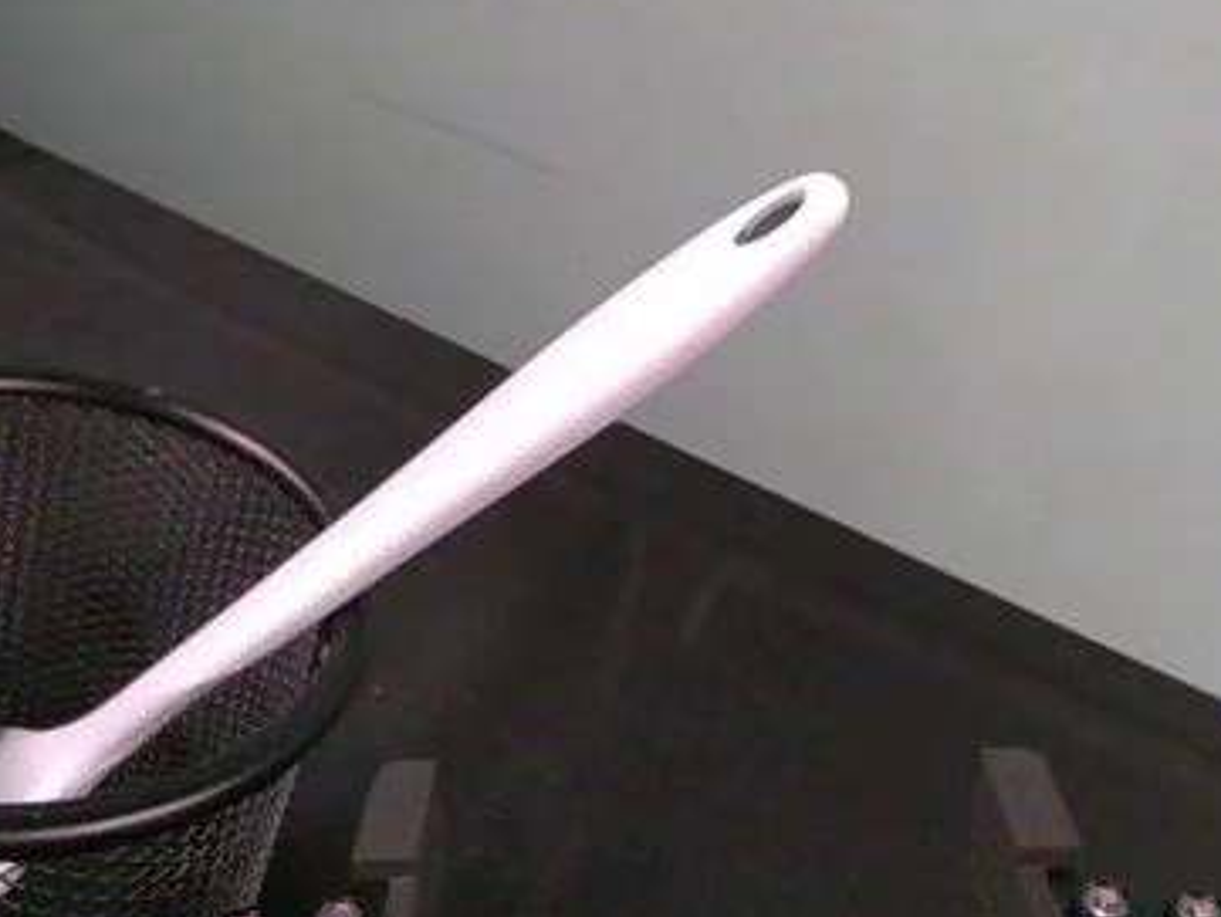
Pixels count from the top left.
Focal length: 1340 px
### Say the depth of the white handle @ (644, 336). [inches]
6.6

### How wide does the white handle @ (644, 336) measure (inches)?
0.4

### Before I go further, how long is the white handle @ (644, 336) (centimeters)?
12.5

